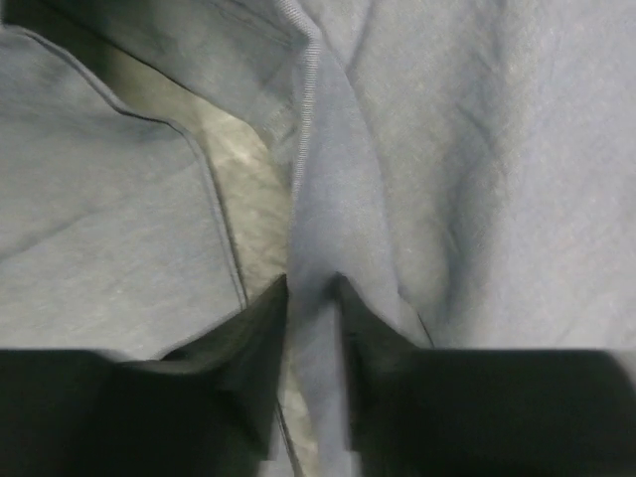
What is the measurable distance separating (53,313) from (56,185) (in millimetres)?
54

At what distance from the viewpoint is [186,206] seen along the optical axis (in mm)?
163

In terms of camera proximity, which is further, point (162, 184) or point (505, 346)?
point (505, 346)

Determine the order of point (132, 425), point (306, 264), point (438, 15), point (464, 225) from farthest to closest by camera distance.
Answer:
1. point (464, 225)
2. point (438, 15)
3. point (306, 264)
4. point (132, 425)

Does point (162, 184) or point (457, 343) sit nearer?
point (162, 184)

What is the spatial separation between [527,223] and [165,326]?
0.602 feet

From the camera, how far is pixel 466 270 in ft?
0.64

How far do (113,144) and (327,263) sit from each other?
96mm

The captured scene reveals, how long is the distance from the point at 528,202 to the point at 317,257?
4.71 inches

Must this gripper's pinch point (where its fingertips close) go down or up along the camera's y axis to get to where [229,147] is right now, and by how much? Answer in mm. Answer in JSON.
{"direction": "up", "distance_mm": 55}

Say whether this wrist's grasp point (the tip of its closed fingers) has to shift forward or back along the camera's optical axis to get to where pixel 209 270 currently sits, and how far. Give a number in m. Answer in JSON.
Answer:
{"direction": "forward", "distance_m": 0.022}

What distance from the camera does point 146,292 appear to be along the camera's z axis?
0.17 m

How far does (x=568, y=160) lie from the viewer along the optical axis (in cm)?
19.7

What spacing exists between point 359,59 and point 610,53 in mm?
128

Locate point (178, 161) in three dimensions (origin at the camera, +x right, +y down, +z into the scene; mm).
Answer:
(-60, -31, 159)

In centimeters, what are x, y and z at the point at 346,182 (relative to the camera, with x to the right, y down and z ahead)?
(0.8, -2.1, 15.2)

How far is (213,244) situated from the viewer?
0.556ft

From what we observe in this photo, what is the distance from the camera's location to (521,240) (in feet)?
0.66

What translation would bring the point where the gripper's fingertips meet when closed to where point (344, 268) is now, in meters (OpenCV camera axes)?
(0.013, -0.005, 0.009)

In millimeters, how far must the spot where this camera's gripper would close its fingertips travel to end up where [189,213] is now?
61

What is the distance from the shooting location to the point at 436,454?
3.3 centimetres

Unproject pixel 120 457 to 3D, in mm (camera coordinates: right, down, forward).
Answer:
(-21, 23, 40)

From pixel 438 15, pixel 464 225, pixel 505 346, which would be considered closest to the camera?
pixel 438 15

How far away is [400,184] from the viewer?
0.18 metres

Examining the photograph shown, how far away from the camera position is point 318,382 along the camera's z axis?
180 mm

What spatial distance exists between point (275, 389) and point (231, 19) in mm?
133

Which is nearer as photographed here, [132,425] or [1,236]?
[132,425]
